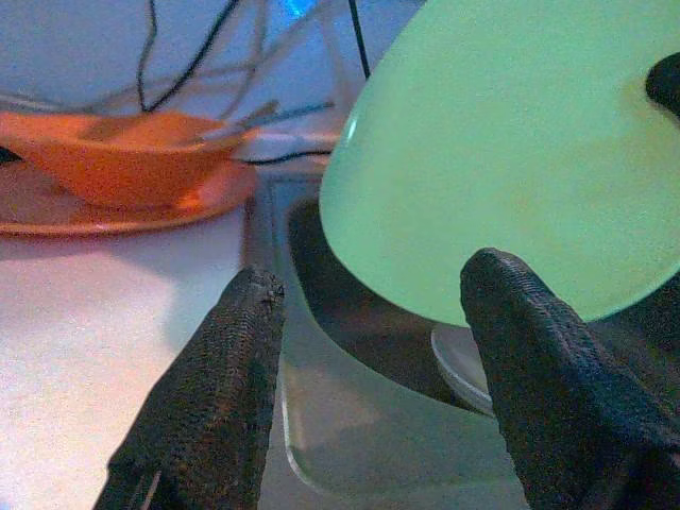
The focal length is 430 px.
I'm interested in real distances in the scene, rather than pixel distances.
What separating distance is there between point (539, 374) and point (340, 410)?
108 mm

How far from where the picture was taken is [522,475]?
0.242 ft

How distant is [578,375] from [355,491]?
94 millimetres

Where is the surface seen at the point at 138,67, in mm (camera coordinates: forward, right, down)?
(450, -214, -198)

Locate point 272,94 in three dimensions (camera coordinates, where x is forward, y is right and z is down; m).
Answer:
(0.498, -0.081, -0.187)

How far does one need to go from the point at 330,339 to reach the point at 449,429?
0.230ft

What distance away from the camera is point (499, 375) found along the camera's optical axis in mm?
84

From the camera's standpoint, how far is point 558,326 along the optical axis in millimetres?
70

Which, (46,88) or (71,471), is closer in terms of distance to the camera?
(71,471)

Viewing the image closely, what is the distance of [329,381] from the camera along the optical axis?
0.585 ft

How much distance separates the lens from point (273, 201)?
403 millimetres

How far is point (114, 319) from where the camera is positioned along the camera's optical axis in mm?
213

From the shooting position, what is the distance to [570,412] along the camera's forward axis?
0.06 meters

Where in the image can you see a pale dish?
(468,367)

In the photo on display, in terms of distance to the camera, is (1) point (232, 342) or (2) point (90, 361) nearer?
(1) point (232, 342)

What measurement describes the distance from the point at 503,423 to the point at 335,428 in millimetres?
86

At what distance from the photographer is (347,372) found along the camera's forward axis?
18.5 cm

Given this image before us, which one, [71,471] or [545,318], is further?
[71,471]
